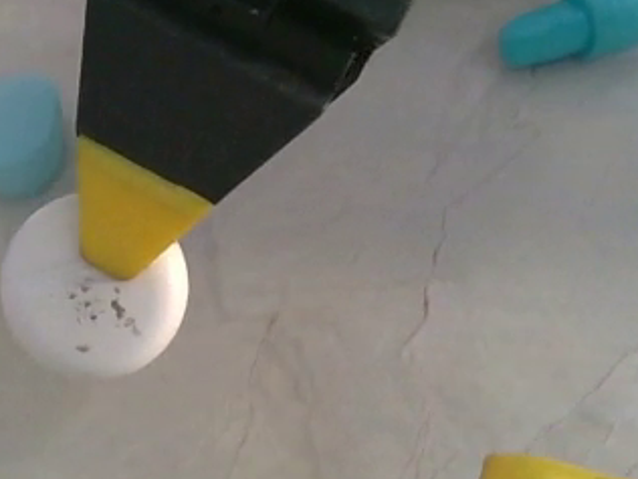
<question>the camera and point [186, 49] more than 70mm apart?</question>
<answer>yes</answer>
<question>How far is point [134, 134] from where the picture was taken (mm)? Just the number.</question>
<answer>174</answer>
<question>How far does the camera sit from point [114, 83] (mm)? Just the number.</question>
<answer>171</answer>
